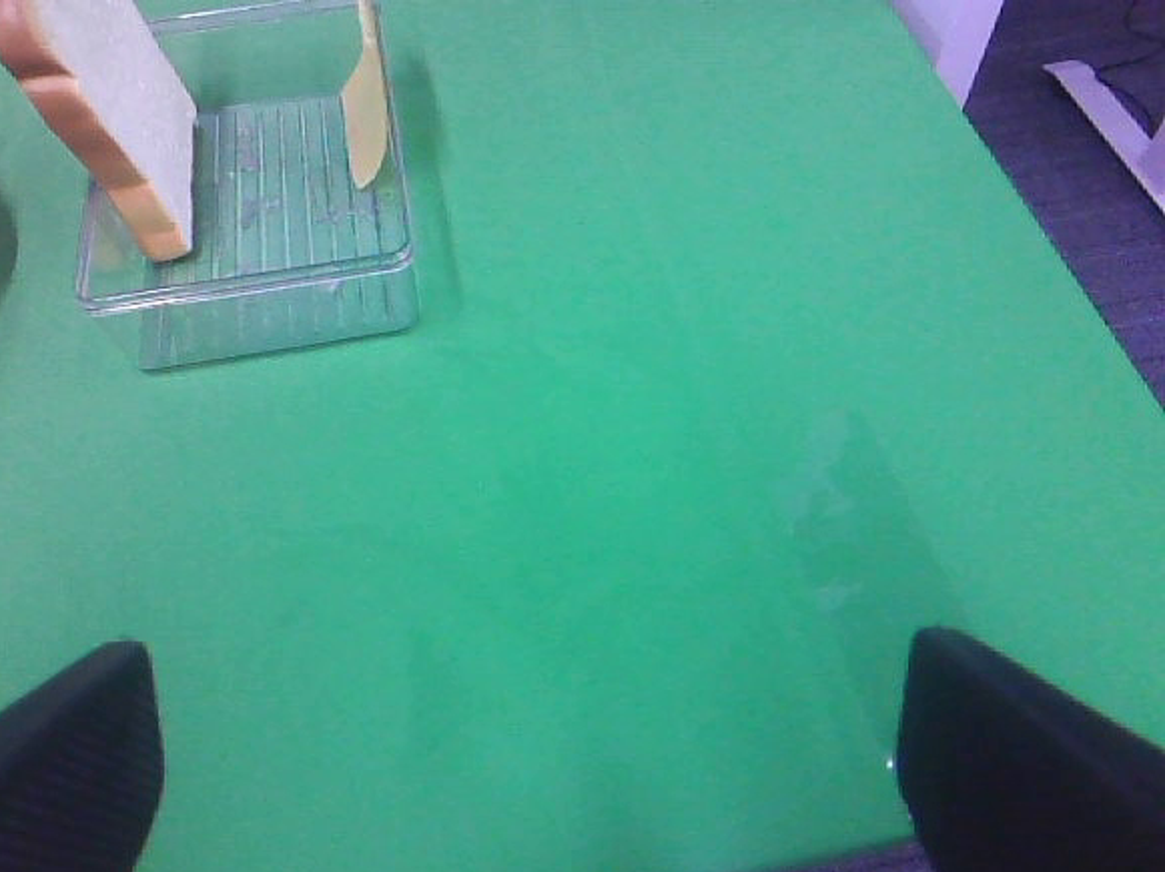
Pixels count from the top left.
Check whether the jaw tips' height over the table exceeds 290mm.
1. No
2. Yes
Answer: 1
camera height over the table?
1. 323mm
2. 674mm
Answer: 1
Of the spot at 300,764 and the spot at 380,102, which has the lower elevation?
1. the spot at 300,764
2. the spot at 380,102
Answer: 1
